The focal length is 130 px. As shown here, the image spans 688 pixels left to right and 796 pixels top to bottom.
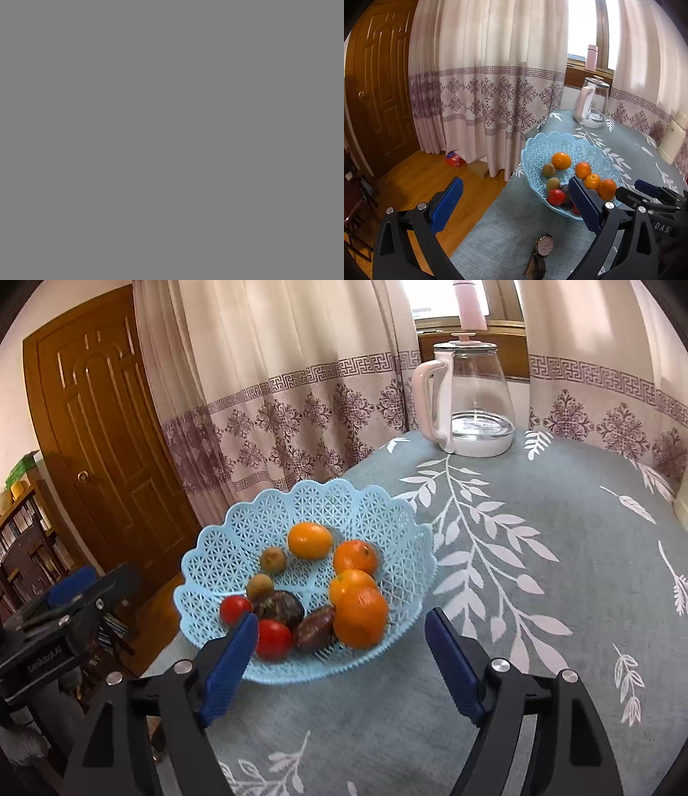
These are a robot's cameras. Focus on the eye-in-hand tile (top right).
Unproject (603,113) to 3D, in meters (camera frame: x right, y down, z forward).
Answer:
(0.383, -0.118, 0.467)

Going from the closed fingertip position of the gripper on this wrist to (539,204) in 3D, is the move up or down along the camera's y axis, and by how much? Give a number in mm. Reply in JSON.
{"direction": "down", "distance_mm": 73}

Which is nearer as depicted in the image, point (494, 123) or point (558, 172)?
point (558, 172)

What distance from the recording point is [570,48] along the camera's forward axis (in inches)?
25.90

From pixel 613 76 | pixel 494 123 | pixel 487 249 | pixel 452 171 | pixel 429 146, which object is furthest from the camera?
pixel 429 146

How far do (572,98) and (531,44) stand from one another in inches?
14.85

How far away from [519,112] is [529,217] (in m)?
0.68

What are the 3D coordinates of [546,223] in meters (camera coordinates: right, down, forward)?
(0.050, 0.130, 0.176)

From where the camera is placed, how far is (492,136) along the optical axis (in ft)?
2.94

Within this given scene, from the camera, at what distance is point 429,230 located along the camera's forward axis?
4.5cm

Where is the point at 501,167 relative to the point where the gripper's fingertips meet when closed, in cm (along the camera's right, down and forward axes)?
(-10.9, 18.6, 96.9)

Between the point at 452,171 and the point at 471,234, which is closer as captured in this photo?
the point at 471,234

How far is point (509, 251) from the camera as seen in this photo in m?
0.14

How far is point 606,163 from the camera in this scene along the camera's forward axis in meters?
0.25

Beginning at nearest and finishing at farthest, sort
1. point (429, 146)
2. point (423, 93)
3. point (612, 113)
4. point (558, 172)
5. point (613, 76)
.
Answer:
point (558, 172) < point (613, 76) < point (612, 113) < point (423, 93) < point (429, 146)

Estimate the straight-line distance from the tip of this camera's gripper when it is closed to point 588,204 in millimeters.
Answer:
78

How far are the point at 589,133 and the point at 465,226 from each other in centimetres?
92.5

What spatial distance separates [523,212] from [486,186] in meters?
0.94

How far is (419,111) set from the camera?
1039 mm

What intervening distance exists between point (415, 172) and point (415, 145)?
1.404ft

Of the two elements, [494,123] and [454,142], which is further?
[454,142]

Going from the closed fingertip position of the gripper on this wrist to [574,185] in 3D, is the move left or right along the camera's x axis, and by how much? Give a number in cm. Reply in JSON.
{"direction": "right", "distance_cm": 5.0}

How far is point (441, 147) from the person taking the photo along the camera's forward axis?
132.8 centimetres

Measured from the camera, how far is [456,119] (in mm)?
1071

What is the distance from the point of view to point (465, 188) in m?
1.02

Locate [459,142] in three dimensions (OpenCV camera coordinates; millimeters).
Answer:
(-534, 16, 1193)

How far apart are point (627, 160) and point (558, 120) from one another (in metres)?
0.29
